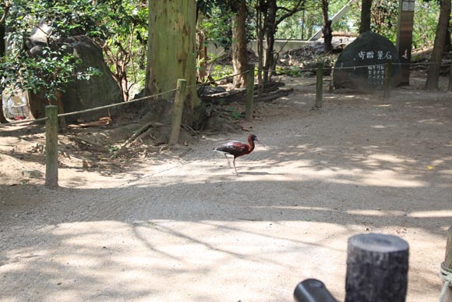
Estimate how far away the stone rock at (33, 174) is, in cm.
598.8
